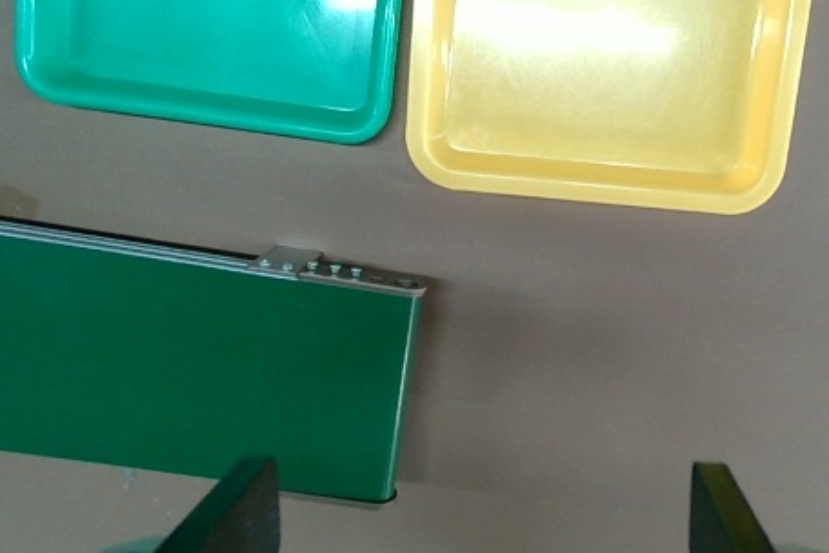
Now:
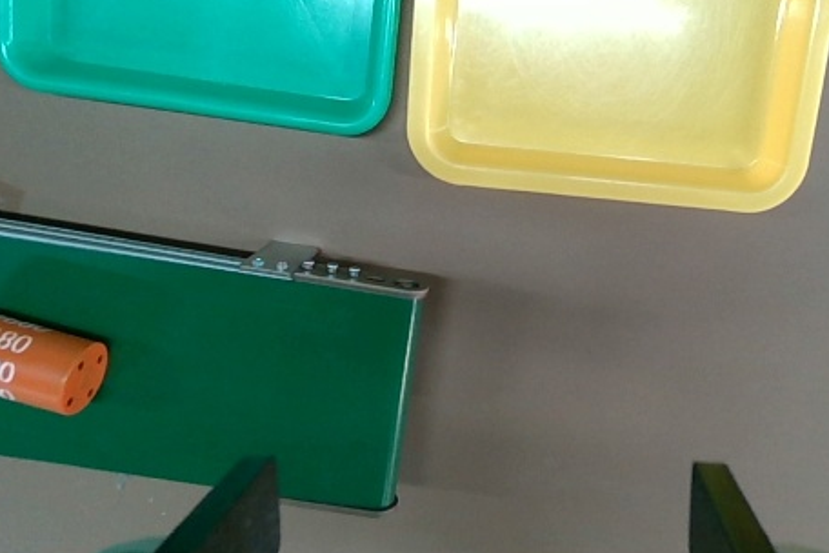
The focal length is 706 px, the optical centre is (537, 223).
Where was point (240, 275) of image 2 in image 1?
[246, 275]
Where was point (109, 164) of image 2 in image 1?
[122, 173]
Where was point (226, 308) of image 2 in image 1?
[234, 307]
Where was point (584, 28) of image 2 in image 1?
[572, 42]
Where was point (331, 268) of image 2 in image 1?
[334, 268]
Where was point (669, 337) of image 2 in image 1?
[657, 335]
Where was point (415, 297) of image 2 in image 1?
[414, 295]
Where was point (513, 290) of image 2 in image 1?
[507, 291]
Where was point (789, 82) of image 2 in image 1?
[766, 91]
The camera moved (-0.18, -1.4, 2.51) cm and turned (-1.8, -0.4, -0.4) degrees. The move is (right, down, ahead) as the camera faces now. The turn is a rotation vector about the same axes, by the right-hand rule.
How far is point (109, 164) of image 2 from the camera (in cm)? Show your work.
In image 1: (122, 173)
Lens distortion: small
Without the rotation = (122, 173) rotated by (1.8, 0.4, 0.4) degrees = (128, 148)
Disparity in x = 128 - 109 = 19 px
Pixels from centre = 128 - 537 = -409 px
Depth = (focal length * move right - pixels from centre * move ahead) / disparity = (706 * (-0.18) - (-409) * 2.51) / 19 = (-127.08 - (-1026.59)) / 19 = 899.51 / 19 = 47.3 cm
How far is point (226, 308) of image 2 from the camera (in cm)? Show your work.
In image 1: (234, 307)
Lens distortion: small
Without the rotation = (234, 307) rotated by (1.8, 0.4, 0.4) degrees = (240, 282)
Disparity in y = 282 - 308 = -26 px
Pixels from centre = 282 - 223 = 59 px
Depth = (focal length * move down - pixels from centre * move ahead) / disparity = (706 * (-1.4) - 59 * 2.51) / (-26) = (-988.4 - 148.09) / (-26) = -1136.49 / (-26) = 43.7 cm
